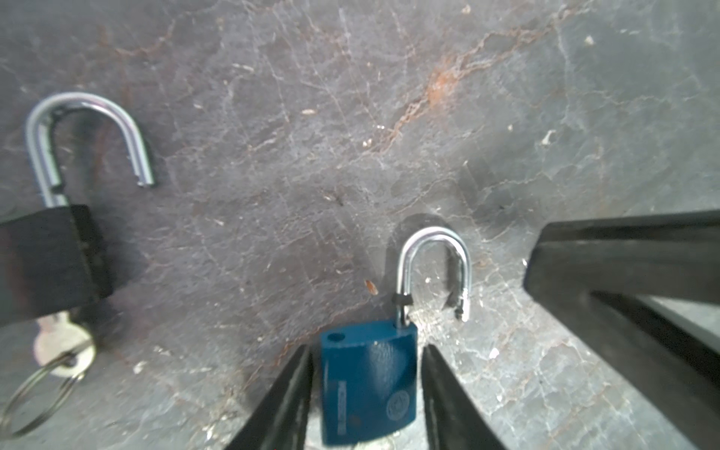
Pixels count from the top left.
The photo places the point at (464,258) at a depth of 4 inches.
Measured from the camera, the point at (491,135) is 4 inches away.
In camera coordinates, the point at (512,316) has a depth of 5 inches.
